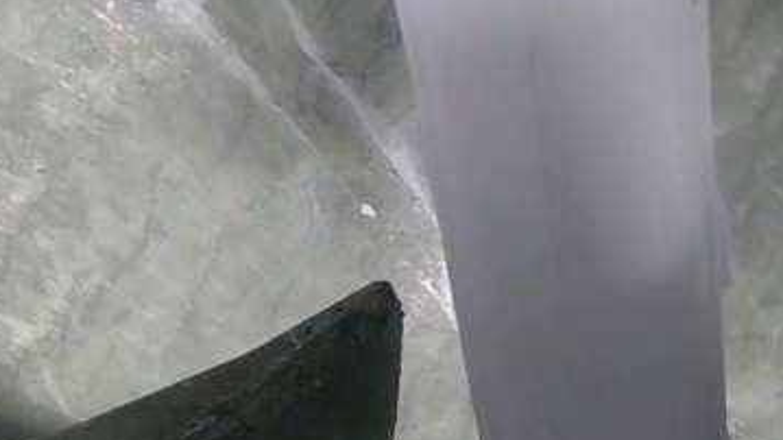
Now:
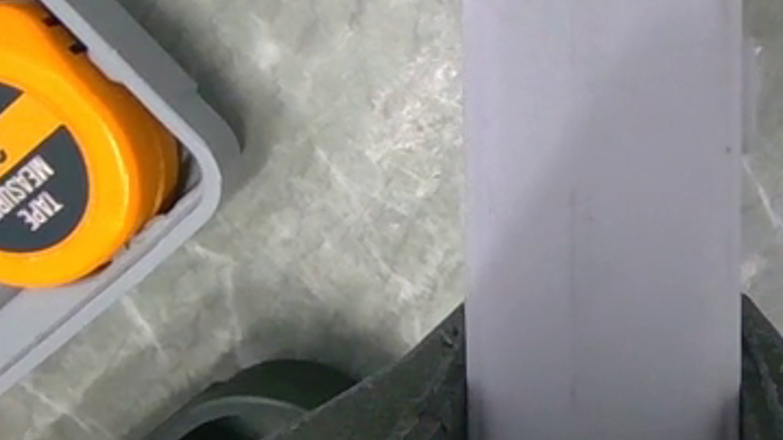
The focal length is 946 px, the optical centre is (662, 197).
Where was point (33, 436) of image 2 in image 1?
out of view
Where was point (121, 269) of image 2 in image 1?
out of view
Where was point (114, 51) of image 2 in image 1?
out of view
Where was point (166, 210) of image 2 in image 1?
out of view
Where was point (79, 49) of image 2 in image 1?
out of view
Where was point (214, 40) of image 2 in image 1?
out of view
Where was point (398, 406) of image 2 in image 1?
on the gripper
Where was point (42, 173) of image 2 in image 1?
out of view
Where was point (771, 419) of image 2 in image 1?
on the gripper
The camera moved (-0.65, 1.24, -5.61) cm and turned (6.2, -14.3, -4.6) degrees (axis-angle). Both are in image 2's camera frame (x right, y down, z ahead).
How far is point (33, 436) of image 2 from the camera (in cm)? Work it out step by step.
In image 1: out of view, so can't triangulate
Estimated depth ≈ 26.3 cm
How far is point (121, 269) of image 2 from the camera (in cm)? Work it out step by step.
In image 1: out of view, so can't triangulate
Estimated depth ≈ 22.2 cm
